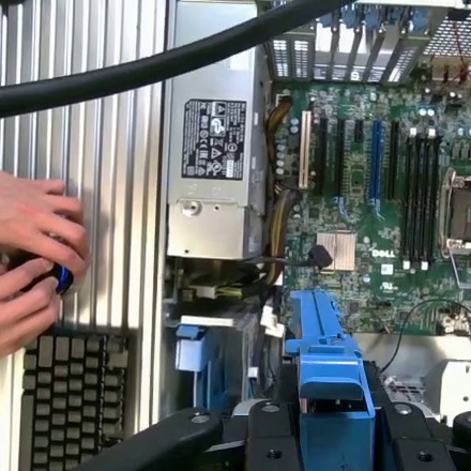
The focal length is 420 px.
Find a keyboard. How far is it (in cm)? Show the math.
Pixel: (74, 374)
Edges: (22, 410), (122, 416)
Size in the image = sqrt((122 - 22)**2 + (416 - 410)**2) = 100 px
Real size ~ 12.1 cm
Depth = focal length * real size / size in the image = 420 * 12.1 / 100 = 50.8 cm
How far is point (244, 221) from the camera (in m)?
0.350
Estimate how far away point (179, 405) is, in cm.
41.1
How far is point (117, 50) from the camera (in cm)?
50.5
